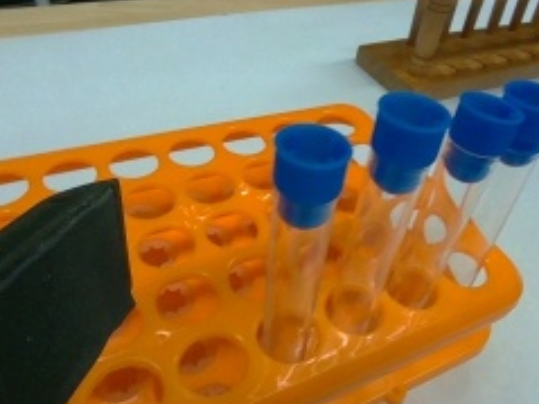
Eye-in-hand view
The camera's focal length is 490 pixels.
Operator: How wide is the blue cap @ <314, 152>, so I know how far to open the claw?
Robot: 1.4 cm
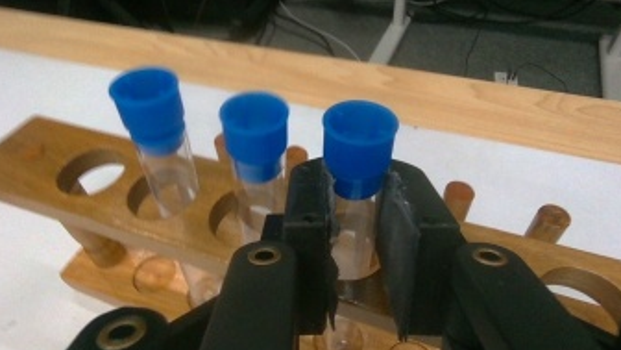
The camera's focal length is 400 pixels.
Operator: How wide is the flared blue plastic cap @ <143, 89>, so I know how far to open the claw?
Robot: 1.4 cm
